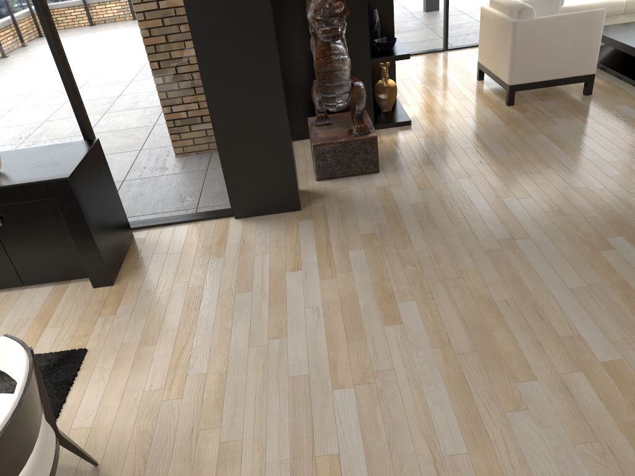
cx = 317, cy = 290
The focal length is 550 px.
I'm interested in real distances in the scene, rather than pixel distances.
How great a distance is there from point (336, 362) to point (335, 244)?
1108mm

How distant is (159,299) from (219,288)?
0.36 meters

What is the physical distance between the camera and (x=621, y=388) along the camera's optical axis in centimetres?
231

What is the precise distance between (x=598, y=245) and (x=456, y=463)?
1799mm

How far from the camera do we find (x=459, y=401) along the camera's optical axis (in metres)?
2.36

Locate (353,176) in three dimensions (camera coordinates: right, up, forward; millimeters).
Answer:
(284, 910, 4366)

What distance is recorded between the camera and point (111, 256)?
11.4 feet

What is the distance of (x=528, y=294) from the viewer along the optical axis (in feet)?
9.51

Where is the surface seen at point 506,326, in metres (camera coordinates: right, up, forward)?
(0.94, -0.18, 2.71)

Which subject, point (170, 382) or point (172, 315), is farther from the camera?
point (172, 315)

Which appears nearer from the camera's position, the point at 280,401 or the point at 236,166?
the point at 280,401

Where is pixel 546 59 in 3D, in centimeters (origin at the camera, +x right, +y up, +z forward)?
(210, 212, 502)

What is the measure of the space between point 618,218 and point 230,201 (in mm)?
2567

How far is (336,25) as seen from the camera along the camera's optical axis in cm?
383

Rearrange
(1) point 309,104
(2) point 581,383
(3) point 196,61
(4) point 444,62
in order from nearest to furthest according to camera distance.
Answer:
(2) point 581,383
(3) point 196,61
(1) point 309,104
(4) point 444,62

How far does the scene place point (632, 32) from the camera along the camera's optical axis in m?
5.56

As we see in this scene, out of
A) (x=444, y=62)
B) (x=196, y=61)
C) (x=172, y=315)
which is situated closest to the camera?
(x=172, y=315)

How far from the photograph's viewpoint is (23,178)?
10.1ft

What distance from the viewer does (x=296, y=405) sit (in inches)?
96.4

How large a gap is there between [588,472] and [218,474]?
1406 millimetres

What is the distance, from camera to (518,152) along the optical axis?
14.3 ft

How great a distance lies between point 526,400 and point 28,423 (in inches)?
74.7
